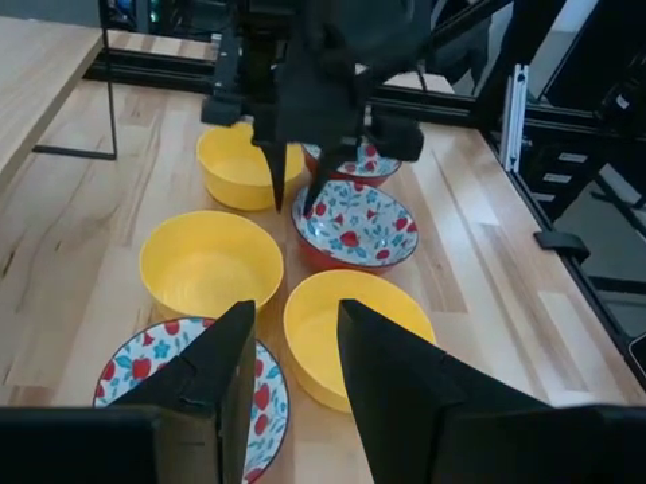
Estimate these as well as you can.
With the gripper as reference, the yellow mini bowl @ x=211, y=256 sits to the left.
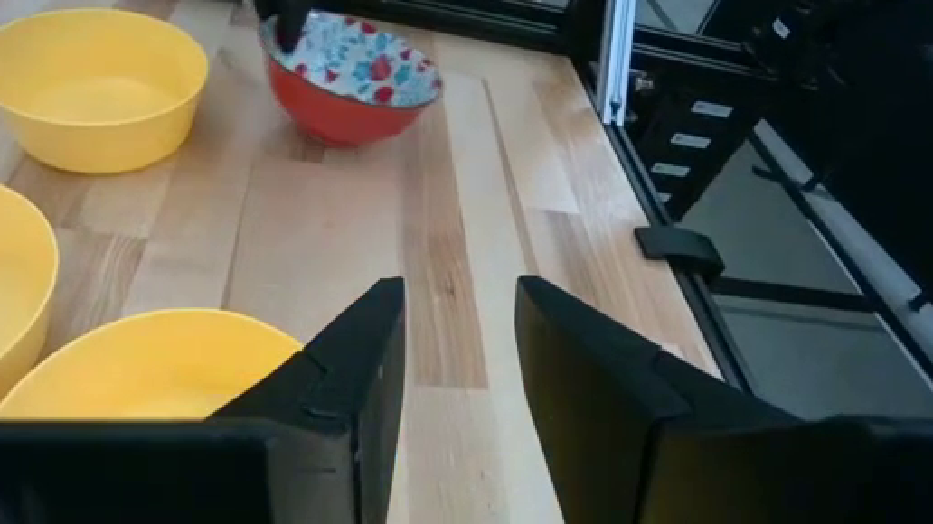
With the gripper as reference, the yellow mini bowl @ x=161, y=367 sits to the left.
